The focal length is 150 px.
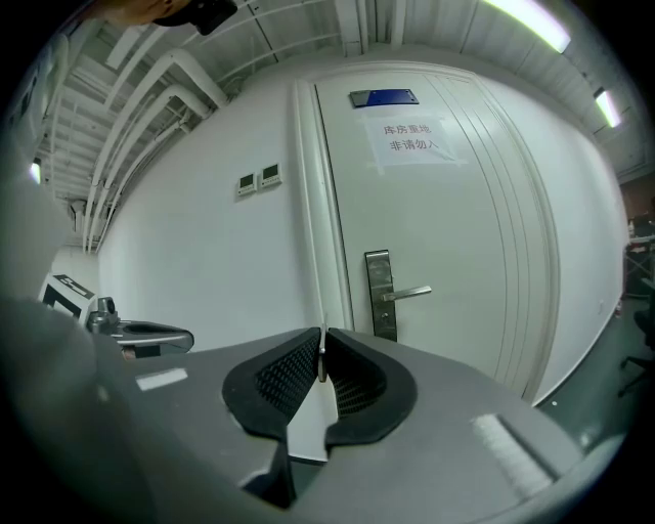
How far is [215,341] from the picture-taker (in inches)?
21.93

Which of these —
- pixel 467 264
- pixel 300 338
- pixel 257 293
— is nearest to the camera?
pixel 300 338

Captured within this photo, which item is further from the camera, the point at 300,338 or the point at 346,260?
the point at 346,260

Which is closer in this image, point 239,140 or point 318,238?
point 318,238

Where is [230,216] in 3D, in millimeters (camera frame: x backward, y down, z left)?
(-543, -168, 379)

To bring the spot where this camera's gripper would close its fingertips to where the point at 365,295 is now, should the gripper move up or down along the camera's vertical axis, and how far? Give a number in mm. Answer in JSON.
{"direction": "down", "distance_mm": 50}

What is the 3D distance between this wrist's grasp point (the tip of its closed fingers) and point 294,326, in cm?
41.5

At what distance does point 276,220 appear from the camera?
0.497m

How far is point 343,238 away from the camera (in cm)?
44.6

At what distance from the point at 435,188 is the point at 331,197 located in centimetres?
32.4

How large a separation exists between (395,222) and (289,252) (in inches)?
13.15

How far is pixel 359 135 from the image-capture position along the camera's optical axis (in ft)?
1.447

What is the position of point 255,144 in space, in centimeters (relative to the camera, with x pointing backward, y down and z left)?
(-53.1, -48.2, 30.2)

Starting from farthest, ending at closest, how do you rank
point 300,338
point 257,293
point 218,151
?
1. point 218,151
2. point 257,293
3. point 300,338

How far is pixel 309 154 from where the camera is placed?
461 millimetres

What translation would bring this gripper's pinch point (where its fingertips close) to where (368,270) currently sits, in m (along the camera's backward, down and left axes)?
(-0.315, -0.021, -0.124)

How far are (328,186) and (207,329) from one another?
785 mm

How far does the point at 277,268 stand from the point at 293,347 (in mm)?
438

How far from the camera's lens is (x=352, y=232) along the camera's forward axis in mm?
441

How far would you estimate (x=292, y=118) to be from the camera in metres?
0.499

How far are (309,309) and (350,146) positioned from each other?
0.547m

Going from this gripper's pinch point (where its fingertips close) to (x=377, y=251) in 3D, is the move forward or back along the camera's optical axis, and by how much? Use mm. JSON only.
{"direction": "forward", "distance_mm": 318}

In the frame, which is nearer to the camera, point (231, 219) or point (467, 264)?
point (467, 264)

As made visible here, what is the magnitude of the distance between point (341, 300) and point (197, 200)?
810mm

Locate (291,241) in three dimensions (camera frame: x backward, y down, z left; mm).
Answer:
(-483, -58, 114)

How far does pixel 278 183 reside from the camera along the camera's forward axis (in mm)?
499

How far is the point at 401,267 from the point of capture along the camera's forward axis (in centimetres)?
40.9
